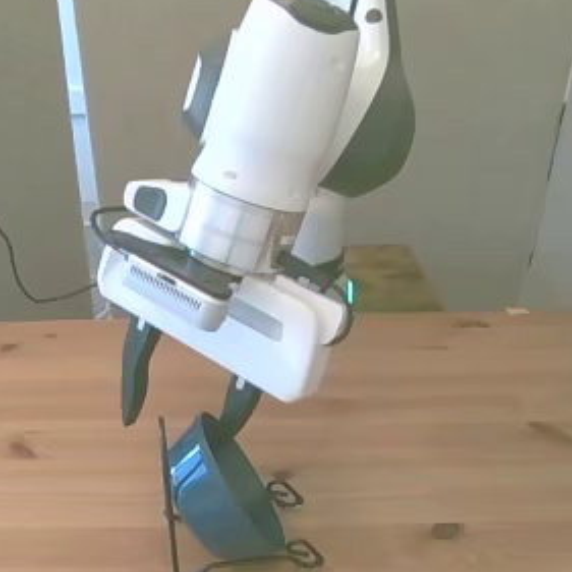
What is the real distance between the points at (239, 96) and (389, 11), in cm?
22.5
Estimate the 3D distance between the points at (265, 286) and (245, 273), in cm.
1.8
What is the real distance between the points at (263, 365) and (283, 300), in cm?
5.1
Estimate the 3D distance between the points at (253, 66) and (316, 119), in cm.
5.2
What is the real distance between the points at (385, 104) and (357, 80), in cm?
2.8
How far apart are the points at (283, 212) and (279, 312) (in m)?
0.069
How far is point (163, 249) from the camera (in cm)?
60.0
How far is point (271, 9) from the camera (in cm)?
50.3
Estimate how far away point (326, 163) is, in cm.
61.4
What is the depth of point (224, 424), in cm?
61.5
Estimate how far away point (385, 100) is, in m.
0.601
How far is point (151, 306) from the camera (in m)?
0.623
